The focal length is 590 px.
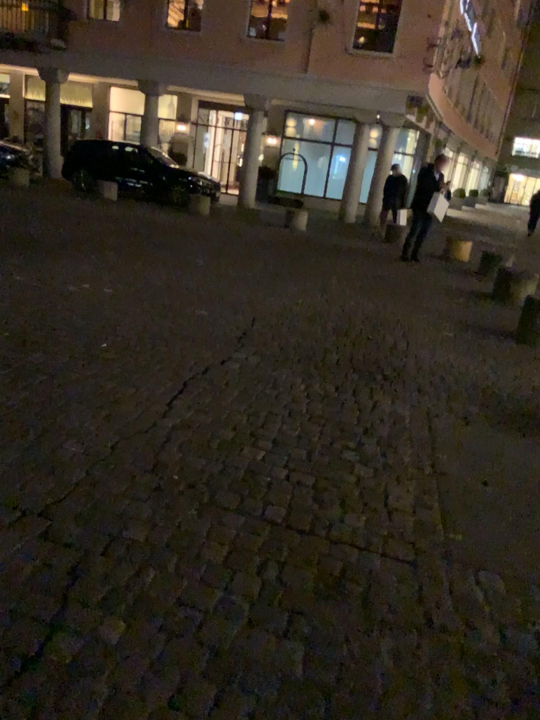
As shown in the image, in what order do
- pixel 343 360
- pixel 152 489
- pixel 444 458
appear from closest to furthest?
pixel 152 489
pixel 444 458
pixel 343 360

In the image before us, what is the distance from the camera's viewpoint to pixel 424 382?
3869mm

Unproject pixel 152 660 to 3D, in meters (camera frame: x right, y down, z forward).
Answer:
(-0.29, 0.75, 1.45)

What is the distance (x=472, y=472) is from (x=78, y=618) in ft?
6.12

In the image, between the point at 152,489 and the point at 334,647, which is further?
the point at 152,489

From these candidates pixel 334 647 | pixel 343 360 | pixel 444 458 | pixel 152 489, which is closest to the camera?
pixel 334 647

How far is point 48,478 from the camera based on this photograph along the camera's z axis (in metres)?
2.13

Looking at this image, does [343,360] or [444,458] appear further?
[343,360]

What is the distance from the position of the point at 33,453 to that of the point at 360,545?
1270 mm

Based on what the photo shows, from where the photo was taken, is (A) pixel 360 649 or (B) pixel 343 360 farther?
(B) pixel 343 360

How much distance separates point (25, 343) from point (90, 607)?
7.17 ft

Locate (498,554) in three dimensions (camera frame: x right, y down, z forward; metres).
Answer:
(0.82, 0.72, 2.12)

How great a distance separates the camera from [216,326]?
4.36 m

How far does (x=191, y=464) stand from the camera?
2.39 m

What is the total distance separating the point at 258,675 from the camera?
1.45 meters

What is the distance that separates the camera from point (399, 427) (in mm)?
3088

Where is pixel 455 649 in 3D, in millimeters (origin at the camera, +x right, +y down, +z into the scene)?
(517, 824, 1642)

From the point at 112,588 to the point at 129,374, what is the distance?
5.48 ft

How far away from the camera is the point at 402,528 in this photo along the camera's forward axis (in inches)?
85.9

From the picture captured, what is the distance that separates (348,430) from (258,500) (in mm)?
867

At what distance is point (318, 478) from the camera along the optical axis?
2.44m

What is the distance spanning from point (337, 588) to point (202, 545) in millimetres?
443

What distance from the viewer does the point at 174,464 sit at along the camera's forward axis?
2.37 metres
